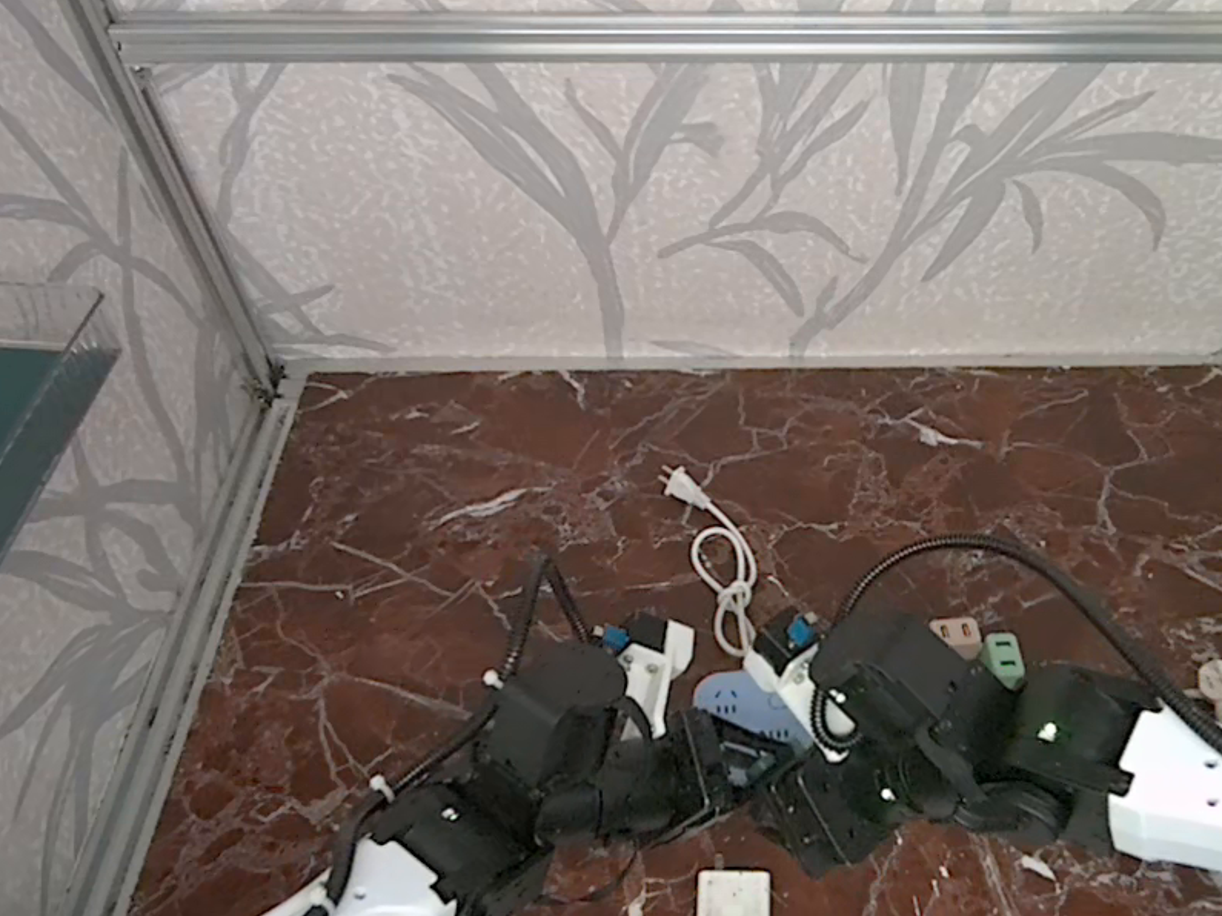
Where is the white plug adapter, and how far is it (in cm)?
(735, 906), 83.9 cm
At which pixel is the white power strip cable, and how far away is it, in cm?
(724, 557), 107.8 cm
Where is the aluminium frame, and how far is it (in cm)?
(137, 45), 95.5 cm
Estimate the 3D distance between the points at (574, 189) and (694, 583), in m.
0.40
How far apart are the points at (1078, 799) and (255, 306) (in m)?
1.02
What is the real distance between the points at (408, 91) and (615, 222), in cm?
23.1
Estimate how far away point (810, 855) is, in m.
0.68
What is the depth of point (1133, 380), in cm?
123.8
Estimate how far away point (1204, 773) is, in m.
0.51
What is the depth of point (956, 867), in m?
0.89
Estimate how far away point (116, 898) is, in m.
0.89
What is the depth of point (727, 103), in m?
1.04
